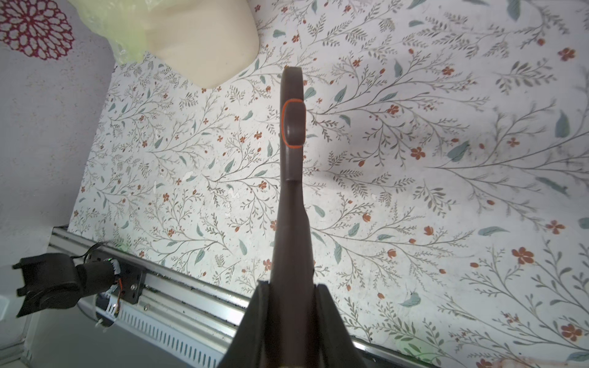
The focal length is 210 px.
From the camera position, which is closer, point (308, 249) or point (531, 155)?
point (308, 249)

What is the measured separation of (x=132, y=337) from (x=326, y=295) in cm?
55.8

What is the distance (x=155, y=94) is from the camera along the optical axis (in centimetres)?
54.8

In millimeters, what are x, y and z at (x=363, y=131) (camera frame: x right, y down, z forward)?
(117, -74, 339)

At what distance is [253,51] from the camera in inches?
17.00

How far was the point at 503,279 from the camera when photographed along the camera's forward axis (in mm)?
248

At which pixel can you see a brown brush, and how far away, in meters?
(291,159), 0.144 meters

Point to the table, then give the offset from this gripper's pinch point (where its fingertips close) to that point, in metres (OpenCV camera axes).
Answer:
[414, 159], offset (0.182, -0.077, 0.210)

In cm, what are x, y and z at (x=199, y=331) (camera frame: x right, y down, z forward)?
(-17.0, 26.1, 37.6)

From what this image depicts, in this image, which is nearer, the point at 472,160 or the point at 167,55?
the point at 472,160

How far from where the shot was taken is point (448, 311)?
10.25 inches

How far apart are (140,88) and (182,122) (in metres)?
0.214

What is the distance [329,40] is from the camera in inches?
15.46

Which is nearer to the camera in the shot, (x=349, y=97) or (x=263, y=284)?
(x=263, y=284)

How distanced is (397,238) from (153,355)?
500 mm

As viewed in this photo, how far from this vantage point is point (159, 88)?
547 millimetres

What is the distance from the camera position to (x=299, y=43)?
1.365 feet

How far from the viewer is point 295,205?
12.7 centimetres

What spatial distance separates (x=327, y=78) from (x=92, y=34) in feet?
2.561
